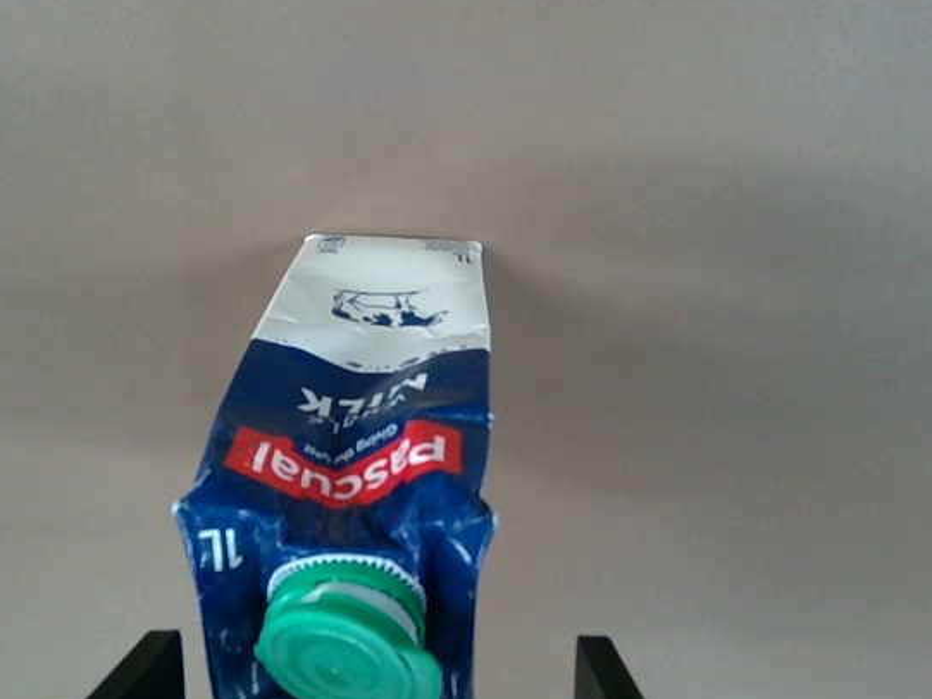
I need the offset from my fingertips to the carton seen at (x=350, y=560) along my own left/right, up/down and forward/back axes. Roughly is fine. left by 0 cm, up by 4 cm and back by 4 cm
